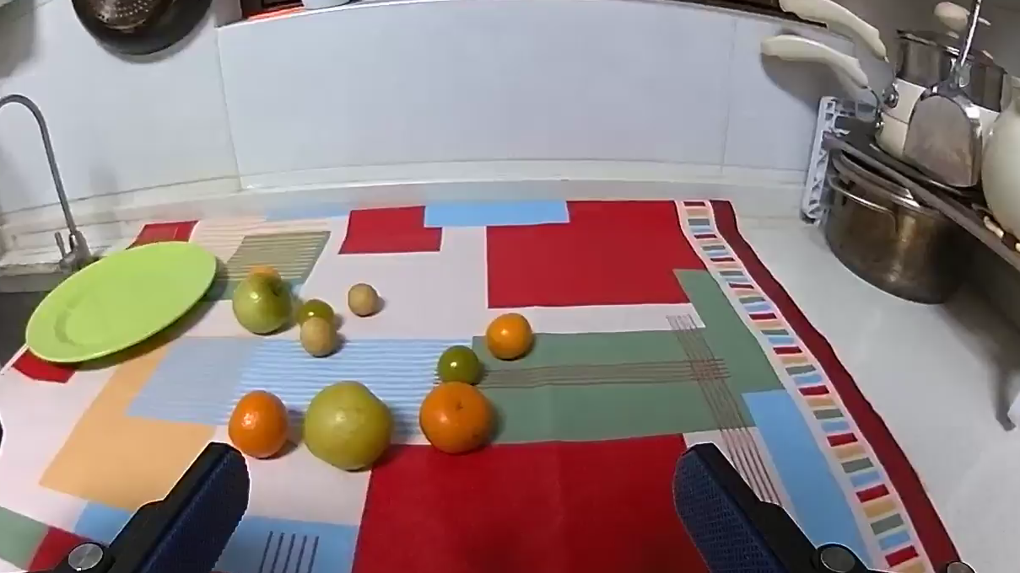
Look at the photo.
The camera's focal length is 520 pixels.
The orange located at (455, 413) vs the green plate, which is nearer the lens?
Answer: I'd say the orange.
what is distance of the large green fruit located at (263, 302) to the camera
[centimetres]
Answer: That's 38.7cm.
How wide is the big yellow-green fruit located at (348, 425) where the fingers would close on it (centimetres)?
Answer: I'd estimate 5.0cm.
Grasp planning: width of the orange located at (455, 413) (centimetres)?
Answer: My estimate is 4.2cm.
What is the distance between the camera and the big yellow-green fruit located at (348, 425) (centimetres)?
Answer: It's 26.8cm away.
